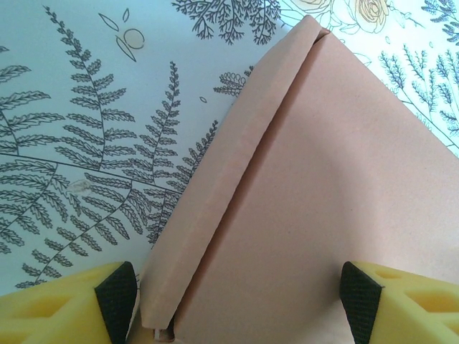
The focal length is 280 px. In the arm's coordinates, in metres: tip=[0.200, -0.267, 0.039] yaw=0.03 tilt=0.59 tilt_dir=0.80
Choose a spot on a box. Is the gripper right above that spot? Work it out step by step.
Box: pixel (315, 186)
Spot straight below the gripper: (237, 274)
Offset right in the image: about 0.021 m
Offset up in the image: about 0.029 m
Image right, in the arm's axes = (cos(yaw), sin(yaw)) = (cos(0.03), sin(0.03)) = (1.000, 0.030)
Image up, in the arm's axes = (-sin(yaw), cos(yaw)) = (-0.030, 1.000)
Move = offset right * image right + offset up * image up = 0.021 * (1.000, 0.030) + 0.029 * (-0.030, 1.000) = (0.020, 0.030) m
Goal = tip + move = (0.200, -0.267) + (0.020, 0.030) = (0.220, -0.237) m
Length of the move = sqrt(0.020^2 + 0.030^2) = 0.036 m
Lined up (within 0.02 m)? 0.036 >= 0.02, so no
